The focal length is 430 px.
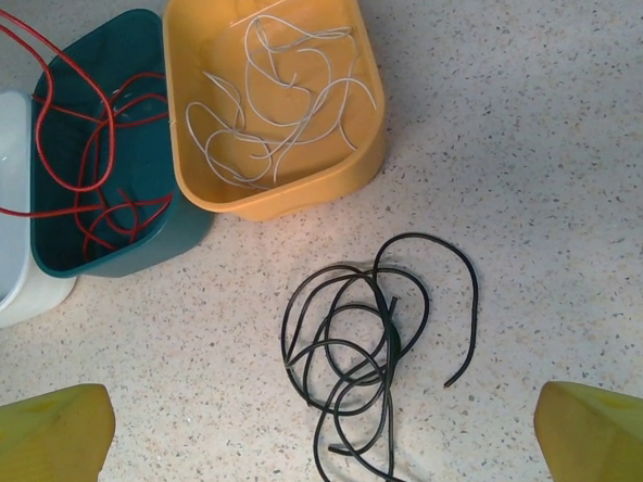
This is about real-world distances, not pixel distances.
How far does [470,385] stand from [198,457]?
8.46 inches

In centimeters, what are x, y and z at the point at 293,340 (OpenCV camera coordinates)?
(-2.1, 7.5, 31.8)

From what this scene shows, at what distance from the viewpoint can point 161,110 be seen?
1.441ft

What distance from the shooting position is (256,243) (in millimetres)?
360

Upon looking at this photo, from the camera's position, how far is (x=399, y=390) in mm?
289

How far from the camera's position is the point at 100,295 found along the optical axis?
40.9 cm

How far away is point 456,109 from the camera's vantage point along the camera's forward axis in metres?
0.33

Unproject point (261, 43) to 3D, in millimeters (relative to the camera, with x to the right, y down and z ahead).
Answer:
(-58, -188, 407)

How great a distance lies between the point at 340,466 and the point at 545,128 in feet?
0.90

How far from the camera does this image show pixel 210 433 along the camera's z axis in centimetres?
32.9

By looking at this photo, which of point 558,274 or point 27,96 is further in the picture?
point 27,96

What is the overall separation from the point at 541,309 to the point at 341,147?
190 mm

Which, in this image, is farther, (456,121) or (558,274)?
(456,121)

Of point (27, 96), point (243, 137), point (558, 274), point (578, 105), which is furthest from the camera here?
point (27, 96)

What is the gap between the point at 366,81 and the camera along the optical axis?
0.35m

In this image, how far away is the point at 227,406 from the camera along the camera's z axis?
33.0 cm

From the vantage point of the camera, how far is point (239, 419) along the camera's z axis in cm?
32.4

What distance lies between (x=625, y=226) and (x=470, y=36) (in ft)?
0.60

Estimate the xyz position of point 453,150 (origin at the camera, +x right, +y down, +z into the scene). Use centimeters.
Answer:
(9.8, -6.8, 31.9)

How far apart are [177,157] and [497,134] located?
23.8cm

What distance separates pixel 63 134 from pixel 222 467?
0.36 metres

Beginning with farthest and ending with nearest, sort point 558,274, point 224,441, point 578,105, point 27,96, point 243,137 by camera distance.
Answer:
point 27,96 → point 243,137 → point 224,441 → point 578,105 → point 558,274

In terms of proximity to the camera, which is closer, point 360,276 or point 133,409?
point 360,276
